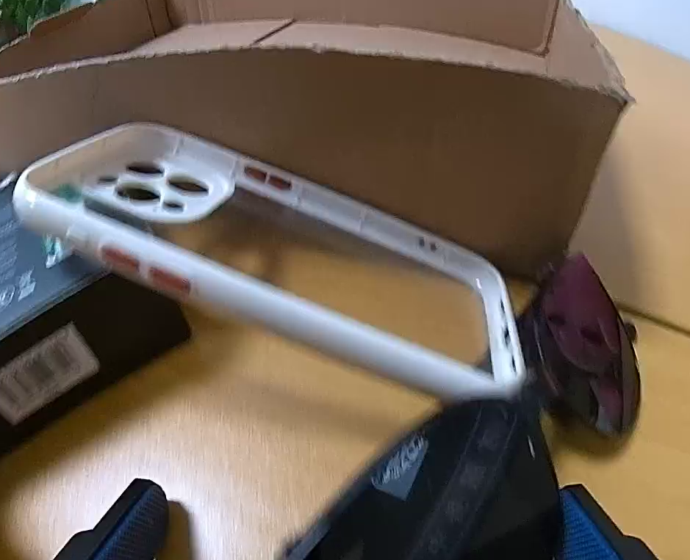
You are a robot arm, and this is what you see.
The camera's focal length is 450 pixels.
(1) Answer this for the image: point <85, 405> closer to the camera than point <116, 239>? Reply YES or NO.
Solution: NO
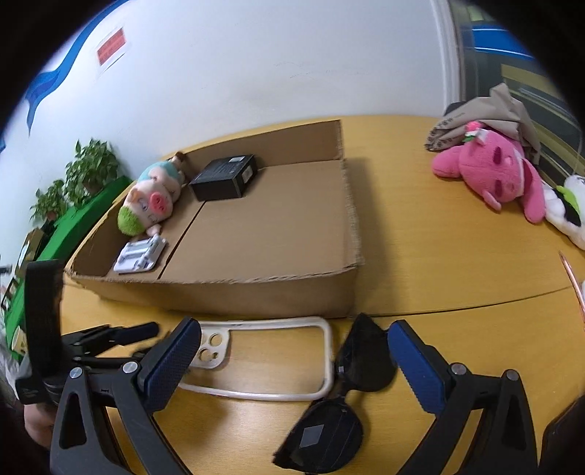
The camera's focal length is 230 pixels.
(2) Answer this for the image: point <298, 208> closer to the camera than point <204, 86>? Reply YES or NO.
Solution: YES
